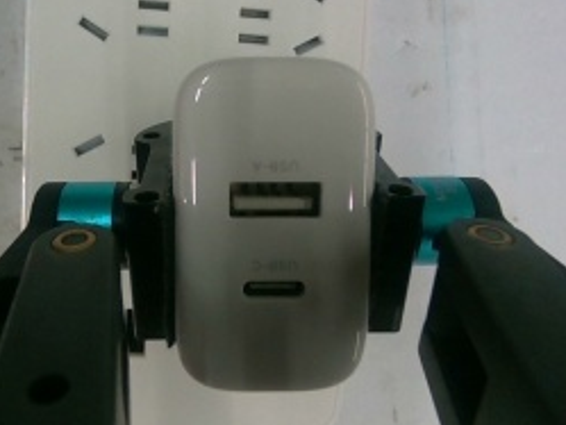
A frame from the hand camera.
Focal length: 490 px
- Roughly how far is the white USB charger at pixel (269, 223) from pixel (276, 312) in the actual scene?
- approx. 1.5 cm
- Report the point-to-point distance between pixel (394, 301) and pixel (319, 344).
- approx. 1.6 cm
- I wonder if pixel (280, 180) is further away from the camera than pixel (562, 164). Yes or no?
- no
